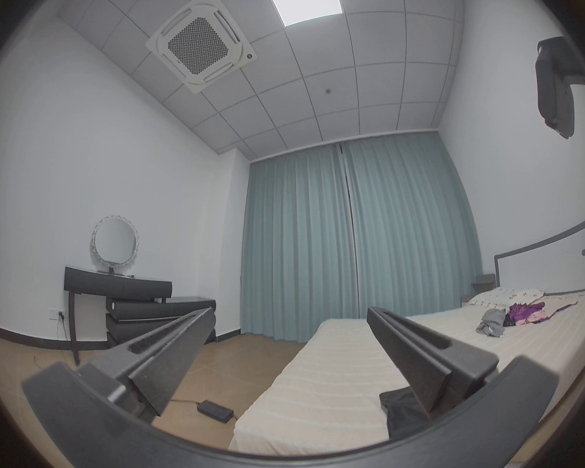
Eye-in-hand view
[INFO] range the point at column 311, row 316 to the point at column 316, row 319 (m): 0.07
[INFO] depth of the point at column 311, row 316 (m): 1.94
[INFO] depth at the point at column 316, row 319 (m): 1.92
